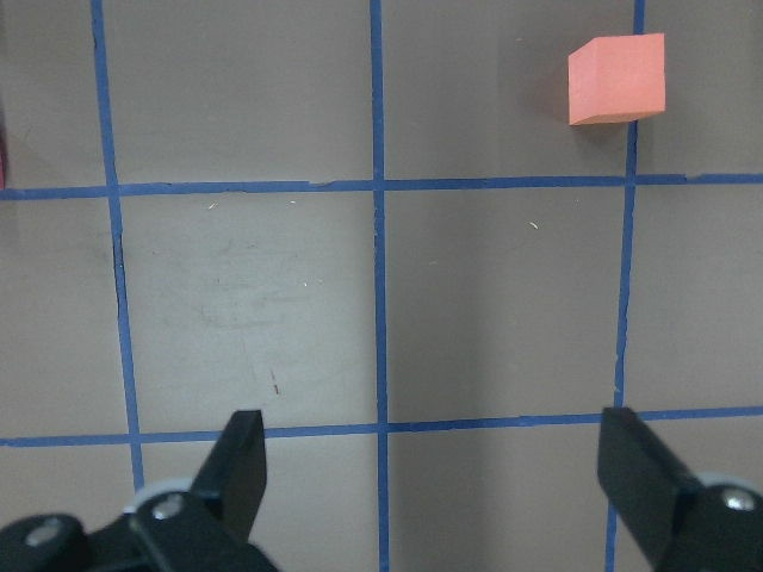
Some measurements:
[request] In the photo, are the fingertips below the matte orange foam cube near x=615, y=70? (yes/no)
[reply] yes
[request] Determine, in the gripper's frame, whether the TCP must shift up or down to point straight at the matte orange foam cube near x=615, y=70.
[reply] up
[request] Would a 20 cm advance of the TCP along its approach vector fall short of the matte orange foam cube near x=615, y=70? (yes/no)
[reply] yes
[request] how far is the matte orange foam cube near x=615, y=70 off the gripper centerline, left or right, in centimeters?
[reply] 16.4 cm right
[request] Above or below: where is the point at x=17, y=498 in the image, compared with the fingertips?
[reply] below
